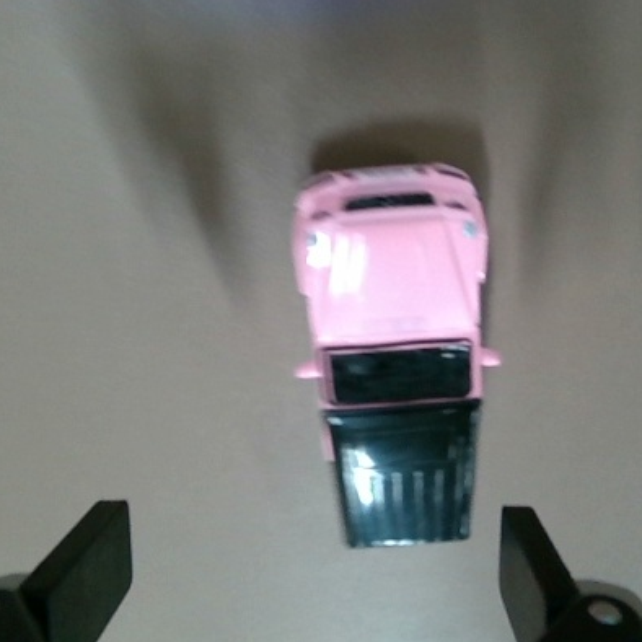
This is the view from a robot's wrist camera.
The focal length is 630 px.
Input: The pink jeep toy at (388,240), relative to the gripper: left side or right side?
Options: left | right
Output: right
Input: In the tool frame, what's the up-or-down component of the offset to the pink jeep toy from the tool axis?
Options: 72 mm up | 72 mm down
Output: 72 mm up
